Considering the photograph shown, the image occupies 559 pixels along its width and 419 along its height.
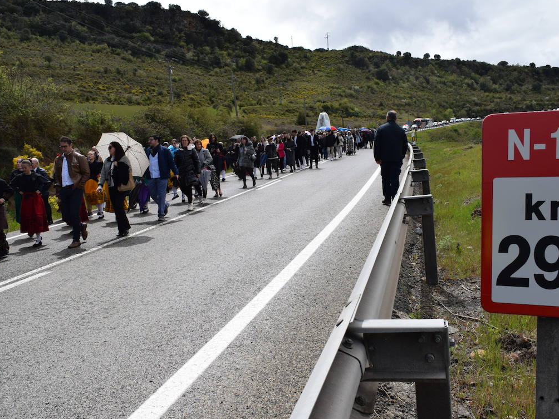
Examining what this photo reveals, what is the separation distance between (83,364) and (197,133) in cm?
3257

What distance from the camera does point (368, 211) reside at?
1168 cm

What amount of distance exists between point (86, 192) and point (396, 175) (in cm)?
813

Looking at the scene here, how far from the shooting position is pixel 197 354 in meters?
4.44

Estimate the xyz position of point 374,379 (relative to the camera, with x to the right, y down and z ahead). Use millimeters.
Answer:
(348, 620, 1938)

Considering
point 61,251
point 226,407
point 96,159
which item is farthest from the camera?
point 96,159

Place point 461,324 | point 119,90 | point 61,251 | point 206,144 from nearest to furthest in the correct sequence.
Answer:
1. point 461,324
2. point 61,251
3. point 206,144
4. point 119,90

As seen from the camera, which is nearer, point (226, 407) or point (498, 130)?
point (498, 130)

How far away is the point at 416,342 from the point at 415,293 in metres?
3.70

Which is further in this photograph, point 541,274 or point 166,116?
point 166,116

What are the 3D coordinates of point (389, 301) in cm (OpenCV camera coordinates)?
(67, 56, 324)

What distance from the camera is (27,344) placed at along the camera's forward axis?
16.4 feet

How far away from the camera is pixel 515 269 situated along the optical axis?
192cm

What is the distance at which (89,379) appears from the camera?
161 inches

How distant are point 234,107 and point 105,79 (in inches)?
663

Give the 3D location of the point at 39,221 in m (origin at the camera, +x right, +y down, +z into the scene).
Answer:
(-4.71, 0.23, 10.52)

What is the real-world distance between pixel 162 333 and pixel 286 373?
1558mm

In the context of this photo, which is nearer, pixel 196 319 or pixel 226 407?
pixel 226 407

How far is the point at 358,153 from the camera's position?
41531 millimetres

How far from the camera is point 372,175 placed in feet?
67.3

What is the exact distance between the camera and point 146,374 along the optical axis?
161 inches

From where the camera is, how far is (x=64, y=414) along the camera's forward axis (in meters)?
3.57

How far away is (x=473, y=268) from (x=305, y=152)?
70.8 ft
